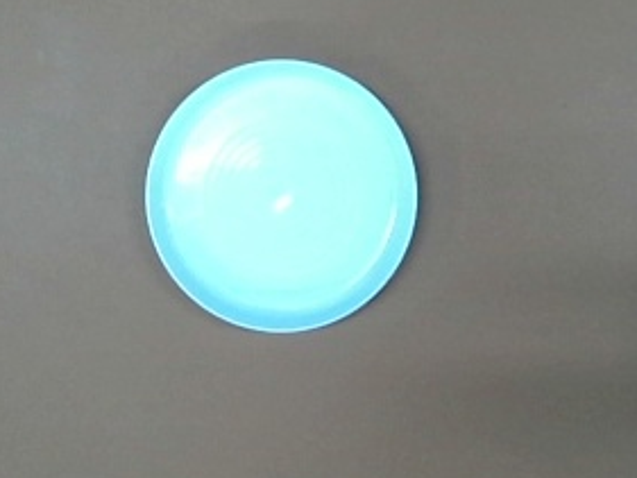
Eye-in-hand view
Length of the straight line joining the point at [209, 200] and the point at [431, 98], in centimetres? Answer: It's about 17.0 cm.
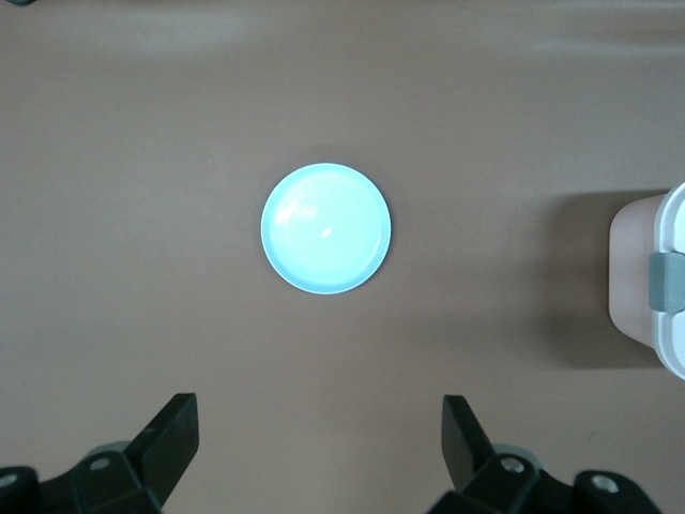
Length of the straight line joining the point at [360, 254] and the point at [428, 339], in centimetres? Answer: It's about 16.3 cm.
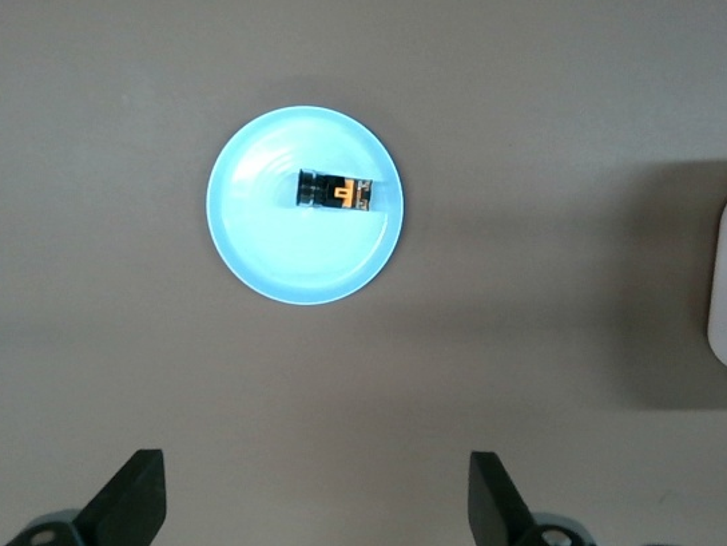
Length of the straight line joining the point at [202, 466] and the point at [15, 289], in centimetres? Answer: It's about 26.5 cm.
